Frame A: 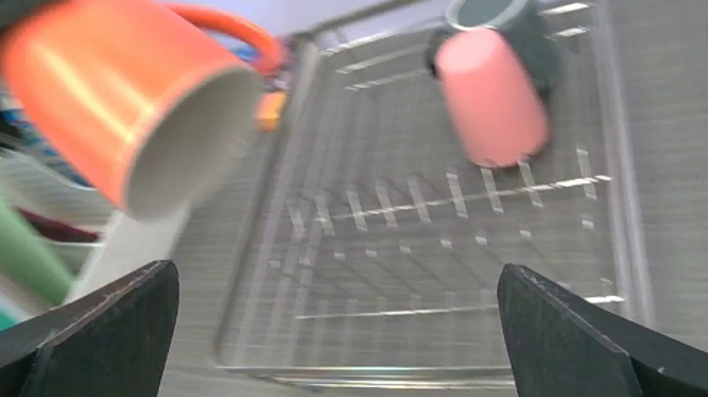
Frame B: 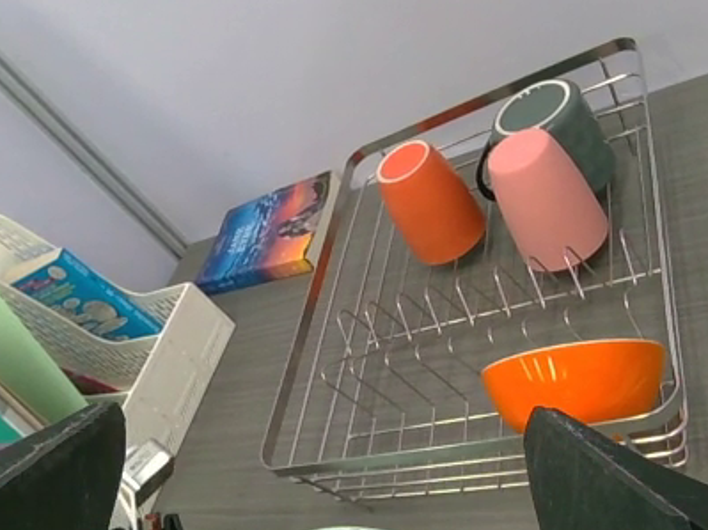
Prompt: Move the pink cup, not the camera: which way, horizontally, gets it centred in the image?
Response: left

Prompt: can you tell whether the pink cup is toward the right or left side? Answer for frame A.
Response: right

